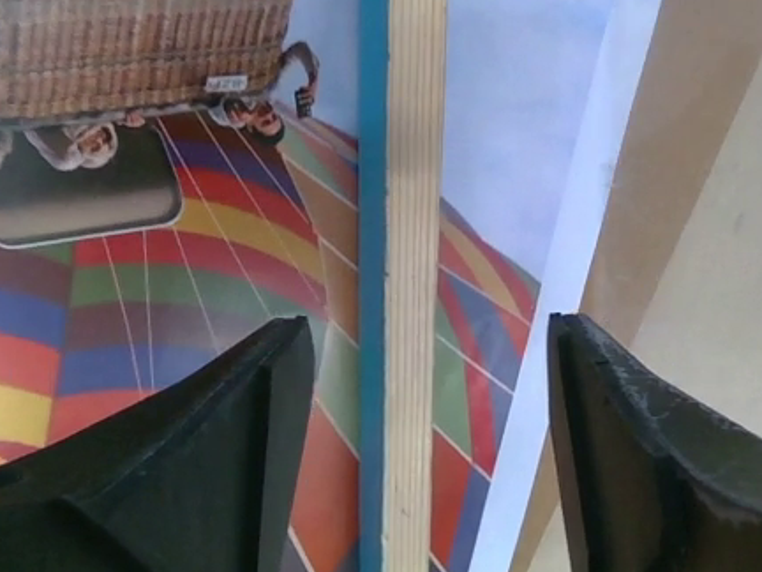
Input: In a straight line, how far is the small tag at (224, 82) from the fingertips?
Output: Estimated at 81 mm.
